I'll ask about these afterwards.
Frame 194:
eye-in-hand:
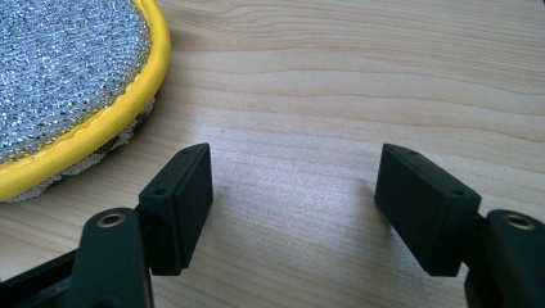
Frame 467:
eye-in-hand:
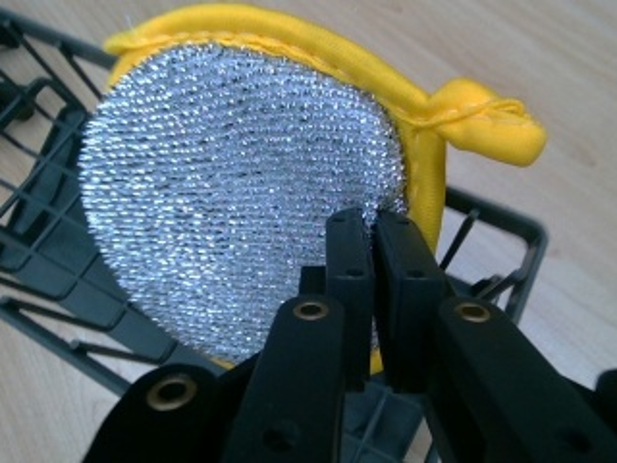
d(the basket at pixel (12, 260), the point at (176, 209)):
168 millimeters
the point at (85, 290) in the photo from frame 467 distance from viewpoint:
210 millimeters
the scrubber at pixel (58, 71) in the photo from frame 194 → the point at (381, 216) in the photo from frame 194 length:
130 millimeters
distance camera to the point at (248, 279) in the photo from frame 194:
95 millimeters
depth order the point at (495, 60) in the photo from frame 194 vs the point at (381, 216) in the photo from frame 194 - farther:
the point at (495, 60) in the photo from frame 194
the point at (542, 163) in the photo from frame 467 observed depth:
230 millimeters
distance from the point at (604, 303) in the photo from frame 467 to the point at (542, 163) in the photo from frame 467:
83 millimeters
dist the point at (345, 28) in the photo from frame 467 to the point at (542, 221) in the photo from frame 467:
180 millimeters
